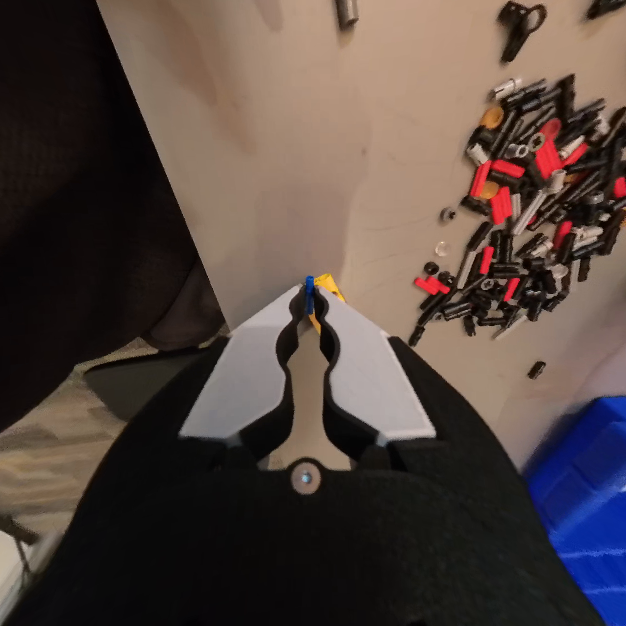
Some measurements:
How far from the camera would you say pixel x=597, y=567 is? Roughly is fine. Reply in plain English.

I'd estimate 27 cm.

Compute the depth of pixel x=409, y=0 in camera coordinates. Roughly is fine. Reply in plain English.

Pixel x=409, y=0 sits about 10 cm away.

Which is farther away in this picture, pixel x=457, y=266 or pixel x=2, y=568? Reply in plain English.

The more distant is pixel x=2, y=568.

